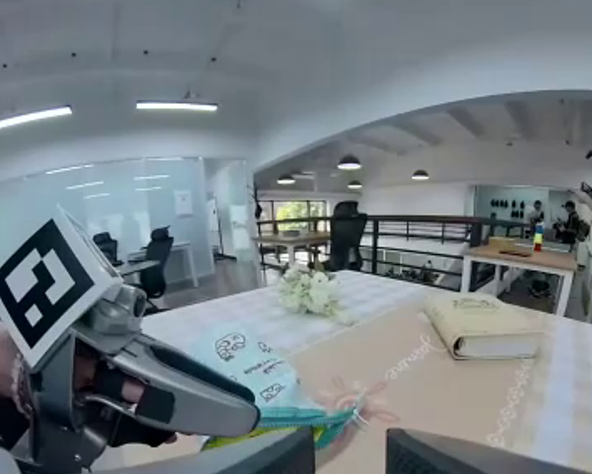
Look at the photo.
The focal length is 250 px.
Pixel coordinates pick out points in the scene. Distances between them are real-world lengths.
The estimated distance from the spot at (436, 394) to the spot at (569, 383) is 8 inches.
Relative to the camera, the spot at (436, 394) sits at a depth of 9 inches.
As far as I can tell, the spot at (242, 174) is 216 inches from the camera.
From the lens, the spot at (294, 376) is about 9 inches away.
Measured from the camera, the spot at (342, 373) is 12 inches away.
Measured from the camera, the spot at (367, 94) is 129 inches away.
